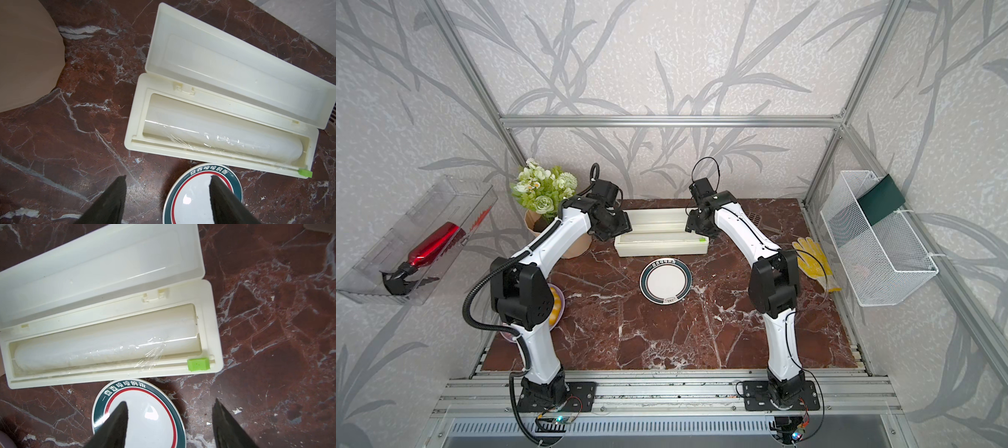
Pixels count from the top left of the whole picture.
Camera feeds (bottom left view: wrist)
> If you measured from the camera, would the green slider at [198, 364] or the plastic wrap at [153, 350] be closer?
the green slider
> Can you tell whether the plastic wrap at [153, 350] is broader than 2 centimeters?
yes
> Now find how far the plate at [151, 427] is from the plastic wrap at [153, 350].
17.0 centimeters
> Depth to the plate at [151, 427], please.
25.8 centimeters
